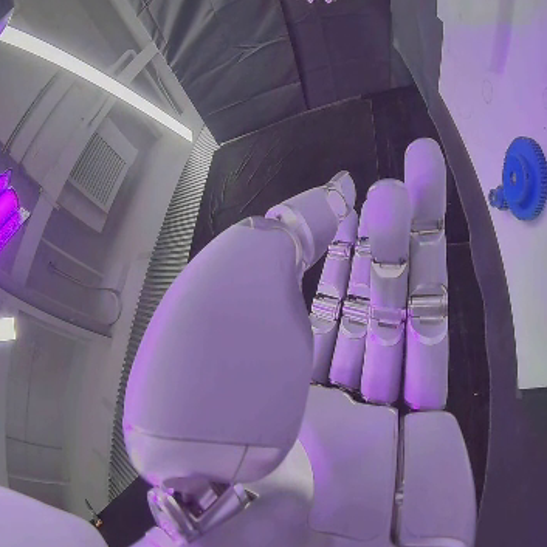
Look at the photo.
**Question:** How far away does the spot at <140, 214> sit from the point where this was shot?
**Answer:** I'd estimate 68.5in.

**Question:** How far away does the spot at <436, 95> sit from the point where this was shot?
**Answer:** I'd estimate 10.2in.

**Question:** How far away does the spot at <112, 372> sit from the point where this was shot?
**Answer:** I'd estimate 54.4in.

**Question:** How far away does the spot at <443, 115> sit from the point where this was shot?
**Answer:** I'd estimate 9.9in.

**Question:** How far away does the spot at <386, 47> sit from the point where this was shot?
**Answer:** I'd estimate 28.0in.

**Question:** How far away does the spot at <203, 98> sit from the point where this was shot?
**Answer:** I'd estimate 44.9in.

